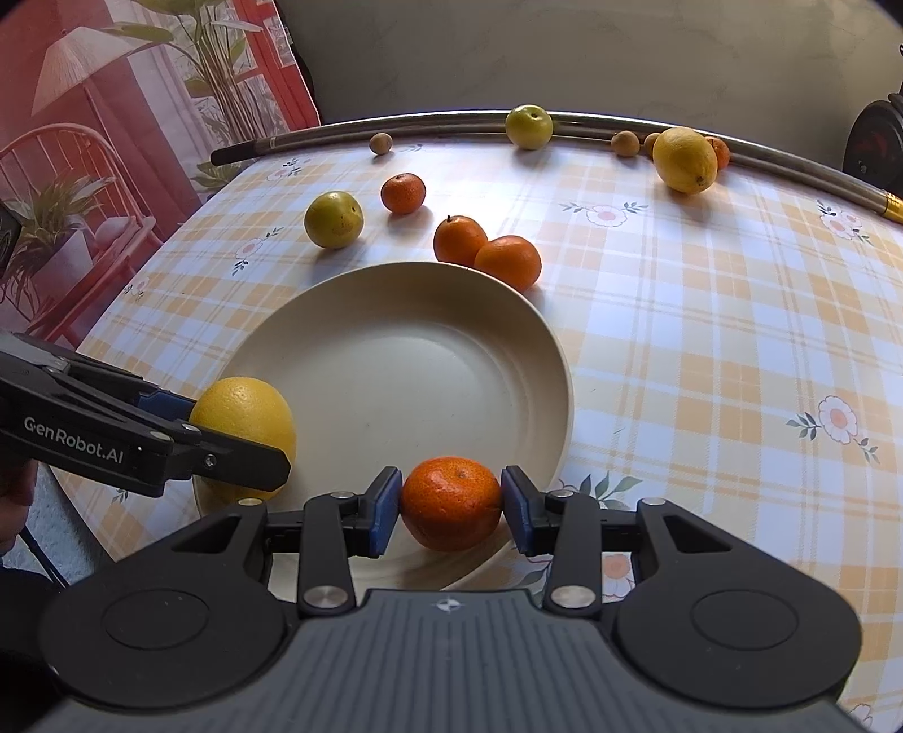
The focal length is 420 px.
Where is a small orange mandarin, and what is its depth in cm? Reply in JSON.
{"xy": [451, 502], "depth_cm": 12.3}
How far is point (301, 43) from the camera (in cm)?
122.5
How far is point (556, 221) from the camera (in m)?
0.294
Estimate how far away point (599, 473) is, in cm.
17.8
